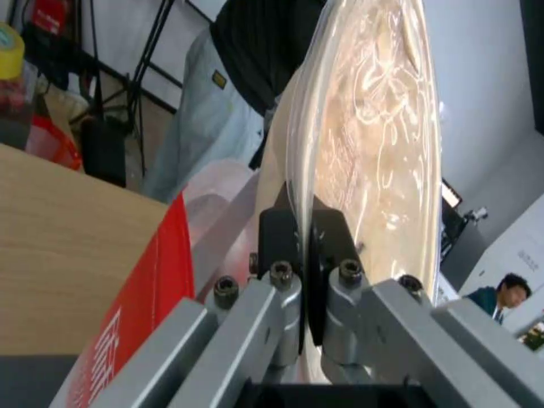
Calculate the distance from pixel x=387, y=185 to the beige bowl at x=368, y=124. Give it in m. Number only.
0.034
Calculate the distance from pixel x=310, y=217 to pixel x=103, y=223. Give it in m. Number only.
0.458
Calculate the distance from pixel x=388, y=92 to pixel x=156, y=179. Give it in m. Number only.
1.155
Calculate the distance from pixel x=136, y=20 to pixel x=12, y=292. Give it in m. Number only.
2.442
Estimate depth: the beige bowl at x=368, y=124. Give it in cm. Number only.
18.3
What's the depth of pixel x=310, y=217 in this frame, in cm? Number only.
12.2
